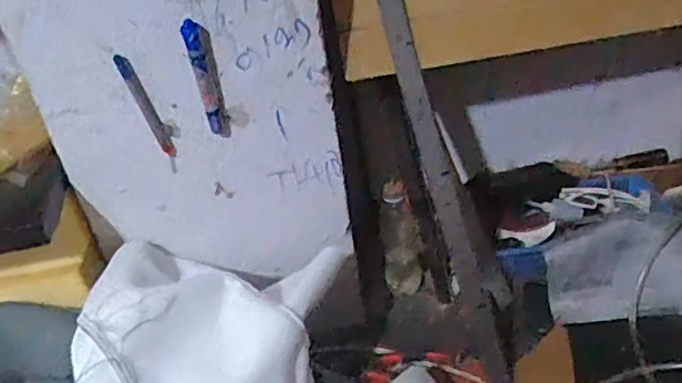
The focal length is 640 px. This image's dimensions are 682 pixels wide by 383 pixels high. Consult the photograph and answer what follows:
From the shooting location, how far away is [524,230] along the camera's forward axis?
993mm

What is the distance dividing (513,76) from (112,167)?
60.5 centimetres

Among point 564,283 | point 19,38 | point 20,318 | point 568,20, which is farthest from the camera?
point 568,20

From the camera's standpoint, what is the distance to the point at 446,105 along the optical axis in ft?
3.249

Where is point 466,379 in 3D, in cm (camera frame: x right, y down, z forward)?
(16.9, 25.0, 84.7)

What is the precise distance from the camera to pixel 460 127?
3.372 feet

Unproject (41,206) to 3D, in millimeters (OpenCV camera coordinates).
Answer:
(-343, 17, 755)

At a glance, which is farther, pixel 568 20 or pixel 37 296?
pixel 568 20

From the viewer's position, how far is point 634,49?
0.889 m

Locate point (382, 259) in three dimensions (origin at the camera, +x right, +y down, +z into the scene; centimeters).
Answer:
(6.6, 10.6, 99.0)

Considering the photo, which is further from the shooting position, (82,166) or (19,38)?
(82,166)

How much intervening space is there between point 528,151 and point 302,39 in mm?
519

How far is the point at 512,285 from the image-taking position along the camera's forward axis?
91.8cm

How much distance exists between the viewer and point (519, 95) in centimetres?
98.4

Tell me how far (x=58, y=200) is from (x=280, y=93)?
0.286 meters

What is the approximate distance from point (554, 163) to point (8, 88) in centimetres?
78.5

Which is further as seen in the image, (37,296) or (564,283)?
(564,283)

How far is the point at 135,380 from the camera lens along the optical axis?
2.042 ft

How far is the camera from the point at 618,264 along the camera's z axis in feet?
2.904

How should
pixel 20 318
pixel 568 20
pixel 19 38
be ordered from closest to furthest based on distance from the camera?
pixel 19 38
pixel 20 318
pixel 568 20

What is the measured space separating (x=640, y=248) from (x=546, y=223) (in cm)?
16.1

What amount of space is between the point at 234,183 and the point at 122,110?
0.152 m

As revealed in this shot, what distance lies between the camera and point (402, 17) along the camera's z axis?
74.1cm
